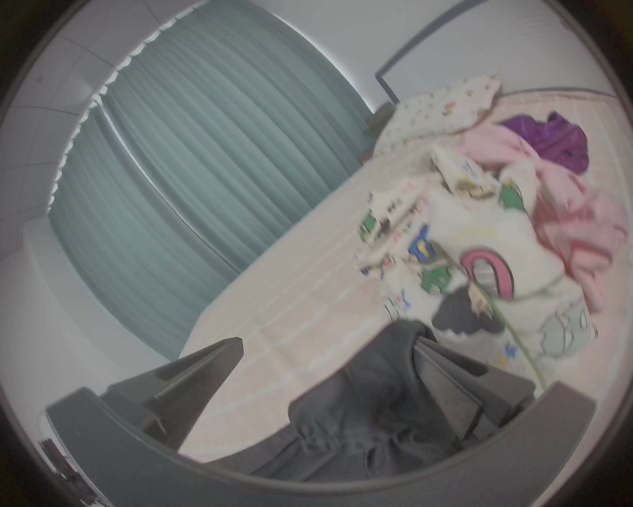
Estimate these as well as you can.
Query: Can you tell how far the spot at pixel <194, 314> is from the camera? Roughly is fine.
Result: Somewhere near 55in.
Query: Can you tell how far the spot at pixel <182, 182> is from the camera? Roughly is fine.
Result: Somewhere near 40in.
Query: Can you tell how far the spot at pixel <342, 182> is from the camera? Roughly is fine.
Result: Somewhere near 51in.
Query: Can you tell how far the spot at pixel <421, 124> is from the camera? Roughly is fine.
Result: Somewhere near 20in.
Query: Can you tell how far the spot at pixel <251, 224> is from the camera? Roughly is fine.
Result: Somewhere near 49in.
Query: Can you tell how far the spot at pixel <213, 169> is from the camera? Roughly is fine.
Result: Somewhere near 42in.
